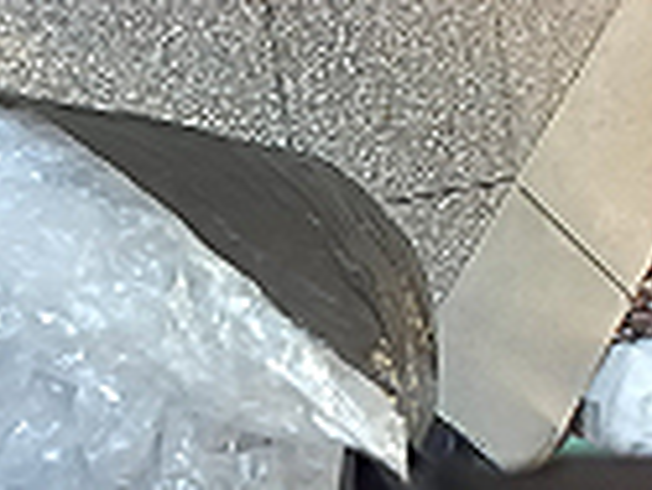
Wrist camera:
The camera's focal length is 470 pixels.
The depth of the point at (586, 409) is 1.47 m.
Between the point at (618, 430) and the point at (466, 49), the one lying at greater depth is the point at (618, 430).
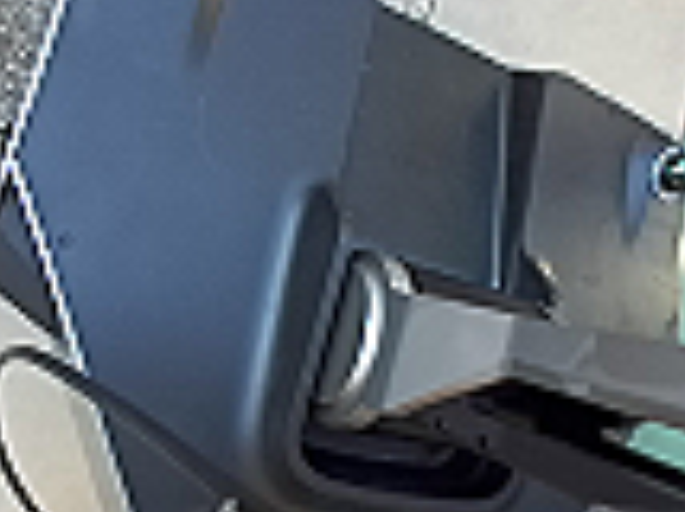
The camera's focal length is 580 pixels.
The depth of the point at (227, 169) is 0.42 m.
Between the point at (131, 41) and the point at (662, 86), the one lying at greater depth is the point at (662, 86).
